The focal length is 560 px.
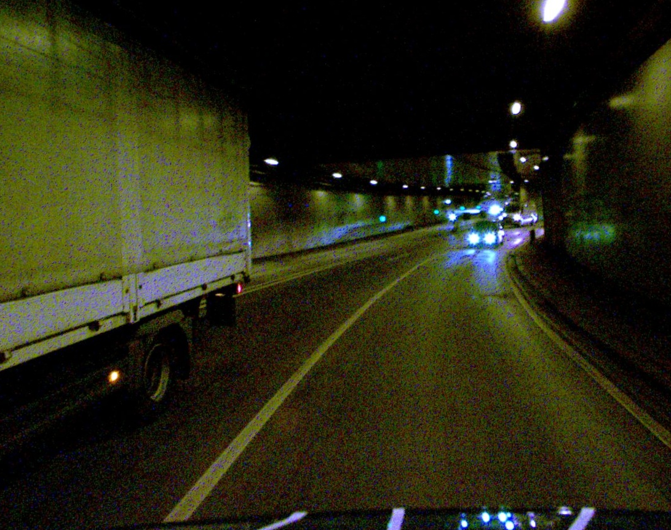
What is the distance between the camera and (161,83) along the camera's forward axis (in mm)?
4601

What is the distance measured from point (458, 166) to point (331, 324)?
89.8 feet

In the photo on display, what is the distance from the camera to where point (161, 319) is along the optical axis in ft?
15.3

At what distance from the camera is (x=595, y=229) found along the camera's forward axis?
13.5 m

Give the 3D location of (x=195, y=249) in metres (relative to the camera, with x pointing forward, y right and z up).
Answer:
(5.22, -1.21, 0.16)

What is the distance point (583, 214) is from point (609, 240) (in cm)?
410

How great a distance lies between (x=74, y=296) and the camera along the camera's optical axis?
3527mm

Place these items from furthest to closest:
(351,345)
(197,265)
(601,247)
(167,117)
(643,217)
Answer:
(601,247) → (643,217) → (351,345) → (197,265) → (167,117)

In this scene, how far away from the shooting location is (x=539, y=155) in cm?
2970

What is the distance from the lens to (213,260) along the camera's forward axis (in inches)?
221

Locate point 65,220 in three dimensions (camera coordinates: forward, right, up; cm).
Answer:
(343, -151, 27)

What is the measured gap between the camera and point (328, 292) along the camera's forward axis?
1411 cm

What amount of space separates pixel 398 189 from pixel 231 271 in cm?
5200

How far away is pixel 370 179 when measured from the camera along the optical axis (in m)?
43.1

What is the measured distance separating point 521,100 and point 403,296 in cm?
773

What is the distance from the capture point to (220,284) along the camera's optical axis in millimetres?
5829

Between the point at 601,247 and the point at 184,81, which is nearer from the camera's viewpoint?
the point at 184,81

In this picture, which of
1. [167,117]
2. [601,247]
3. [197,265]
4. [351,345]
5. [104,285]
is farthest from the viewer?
[601,247]

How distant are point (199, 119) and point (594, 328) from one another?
626cm

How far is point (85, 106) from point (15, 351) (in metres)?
1.52

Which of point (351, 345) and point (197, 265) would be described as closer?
point (197, 265)

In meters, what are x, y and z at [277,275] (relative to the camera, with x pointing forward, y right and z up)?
(19.13, -1.77, -0.32)

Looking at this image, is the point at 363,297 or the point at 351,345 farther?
the point at 363,297
